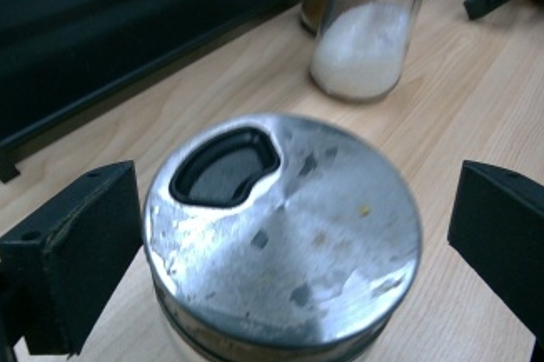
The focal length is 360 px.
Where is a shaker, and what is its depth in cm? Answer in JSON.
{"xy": [374, 2], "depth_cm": 22.3}
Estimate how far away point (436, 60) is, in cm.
29.7
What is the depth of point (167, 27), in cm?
29.6
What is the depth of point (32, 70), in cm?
24.4
